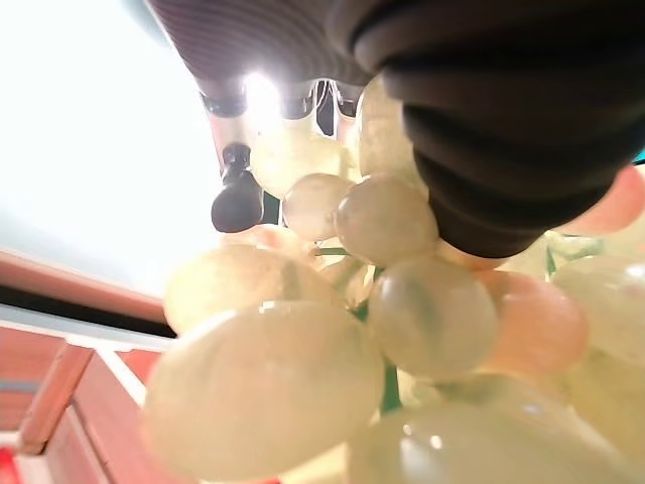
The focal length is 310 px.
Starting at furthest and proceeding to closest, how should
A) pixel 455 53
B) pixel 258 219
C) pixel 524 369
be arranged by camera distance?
pixel 258 219 > pixel 524 369 > pixel 455 53

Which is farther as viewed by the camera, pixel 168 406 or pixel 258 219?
pixel 258 219

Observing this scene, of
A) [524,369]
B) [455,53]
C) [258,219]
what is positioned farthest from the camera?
[258,219]

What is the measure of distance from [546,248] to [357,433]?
74 millimetres

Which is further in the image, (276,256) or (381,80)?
(276,256)

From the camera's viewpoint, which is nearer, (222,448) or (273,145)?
(222,448)

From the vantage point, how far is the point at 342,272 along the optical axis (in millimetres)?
89

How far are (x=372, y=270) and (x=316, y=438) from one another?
0.133 feet

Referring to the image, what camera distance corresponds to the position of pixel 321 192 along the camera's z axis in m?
0.10

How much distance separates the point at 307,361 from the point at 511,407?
4.3 cm

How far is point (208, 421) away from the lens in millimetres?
62

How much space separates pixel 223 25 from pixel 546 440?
0.10 metres

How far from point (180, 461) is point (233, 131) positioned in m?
0.10

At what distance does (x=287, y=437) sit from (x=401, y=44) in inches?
2.99

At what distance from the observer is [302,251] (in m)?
0.10

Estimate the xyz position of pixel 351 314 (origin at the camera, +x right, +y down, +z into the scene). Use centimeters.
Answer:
(0.5, 1.3, 7.7)

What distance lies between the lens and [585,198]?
0.06 metres

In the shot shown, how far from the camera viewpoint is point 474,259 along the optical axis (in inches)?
2.87

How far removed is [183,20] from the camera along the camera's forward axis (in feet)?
0.20

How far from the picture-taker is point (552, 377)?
7.4 cm

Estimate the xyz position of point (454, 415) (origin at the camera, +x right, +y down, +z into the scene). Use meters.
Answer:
(0.025, 0.032, 0.064)

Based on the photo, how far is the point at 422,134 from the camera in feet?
0.20

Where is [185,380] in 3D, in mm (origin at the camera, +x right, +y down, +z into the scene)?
(-30, 25, 66)
